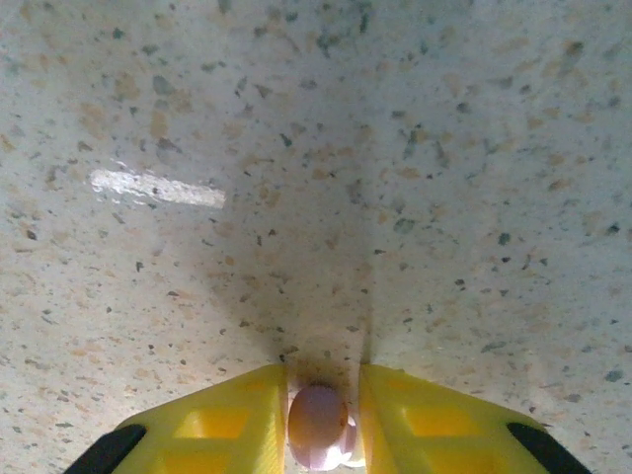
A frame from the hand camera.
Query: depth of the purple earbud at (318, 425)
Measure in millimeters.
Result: 87mm
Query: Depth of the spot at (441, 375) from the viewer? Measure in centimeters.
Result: 8.9cm
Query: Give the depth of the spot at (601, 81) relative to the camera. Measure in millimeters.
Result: 53mm
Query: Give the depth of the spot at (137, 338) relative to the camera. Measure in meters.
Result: 0.091m
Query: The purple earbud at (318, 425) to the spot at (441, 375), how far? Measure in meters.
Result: 0.030m
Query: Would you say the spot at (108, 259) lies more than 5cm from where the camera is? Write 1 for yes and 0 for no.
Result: 1
